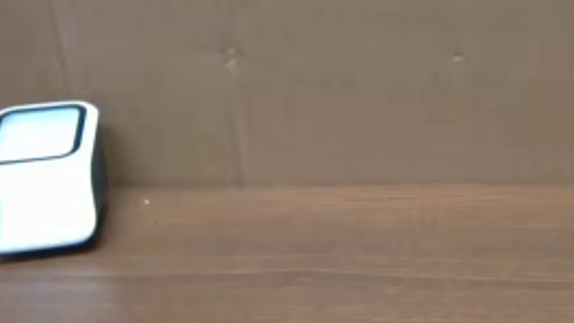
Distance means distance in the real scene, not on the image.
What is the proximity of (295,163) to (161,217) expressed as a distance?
0.128 meters

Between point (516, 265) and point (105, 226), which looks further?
point (105, 226)

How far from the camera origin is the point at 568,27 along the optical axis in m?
0.558

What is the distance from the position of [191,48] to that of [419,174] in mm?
227

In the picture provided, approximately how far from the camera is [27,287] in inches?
20.55

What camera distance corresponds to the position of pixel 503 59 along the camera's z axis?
0.578m

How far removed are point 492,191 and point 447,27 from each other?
14.7cm

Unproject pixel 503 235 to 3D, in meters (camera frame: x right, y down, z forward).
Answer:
(0.168, 0.057, 0.525)

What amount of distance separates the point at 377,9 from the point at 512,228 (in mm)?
210

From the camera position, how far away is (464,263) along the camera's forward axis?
492 millimetres

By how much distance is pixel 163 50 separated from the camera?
0.635 m

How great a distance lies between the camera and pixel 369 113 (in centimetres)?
61.9

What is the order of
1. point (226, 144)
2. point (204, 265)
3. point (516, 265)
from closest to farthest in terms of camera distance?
point (516, 265), point (204, 265), point (226, 144)

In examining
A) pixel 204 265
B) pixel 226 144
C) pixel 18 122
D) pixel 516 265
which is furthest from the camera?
pixel 226 144

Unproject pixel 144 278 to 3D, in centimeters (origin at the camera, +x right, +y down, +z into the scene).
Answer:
(-10.1, 8.5, 51.9)

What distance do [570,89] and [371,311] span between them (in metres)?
0.276

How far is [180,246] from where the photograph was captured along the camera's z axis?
1.841 feet

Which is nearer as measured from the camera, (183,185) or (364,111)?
(364,111)

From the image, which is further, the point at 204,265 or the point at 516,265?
the point at 204,265

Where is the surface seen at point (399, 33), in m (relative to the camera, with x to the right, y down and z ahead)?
(0.095, -0.106, 0.588)

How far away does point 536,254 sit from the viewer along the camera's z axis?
19.36 inches

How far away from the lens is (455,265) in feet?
1.608

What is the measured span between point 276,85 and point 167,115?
0.344ft
